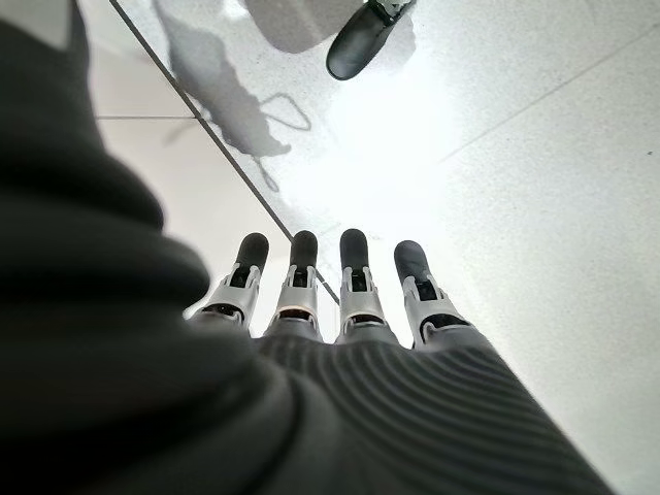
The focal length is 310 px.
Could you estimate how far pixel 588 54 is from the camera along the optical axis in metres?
0.44

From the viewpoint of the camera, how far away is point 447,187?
536 millimetres

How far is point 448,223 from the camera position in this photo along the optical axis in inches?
22.02

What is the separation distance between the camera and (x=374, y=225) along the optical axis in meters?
0.57

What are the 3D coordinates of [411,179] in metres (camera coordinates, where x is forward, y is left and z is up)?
(0.537, -0.190, 0.123)

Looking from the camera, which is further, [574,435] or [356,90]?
[574,435]

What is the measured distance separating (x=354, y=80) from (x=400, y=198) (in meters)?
0.21

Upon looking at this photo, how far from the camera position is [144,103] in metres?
0.36

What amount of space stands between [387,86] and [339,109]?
0.08m

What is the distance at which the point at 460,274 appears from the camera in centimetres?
59.2

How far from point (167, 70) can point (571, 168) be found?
0.69 m

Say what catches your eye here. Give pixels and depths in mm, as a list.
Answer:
- floor [537, 155]: 502 mm

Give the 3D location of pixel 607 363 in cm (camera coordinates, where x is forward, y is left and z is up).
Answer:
(61.7, -62.5, -23.3)

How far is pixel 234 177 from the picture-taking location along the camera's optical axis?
463 millimetres

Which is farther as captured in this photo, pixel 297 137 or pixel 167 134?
pixel 297 137

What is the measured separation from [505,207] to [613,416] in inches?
21.93

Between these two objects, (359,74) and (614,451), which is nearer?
(359,74)

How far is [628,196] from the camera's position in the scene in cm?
50.8
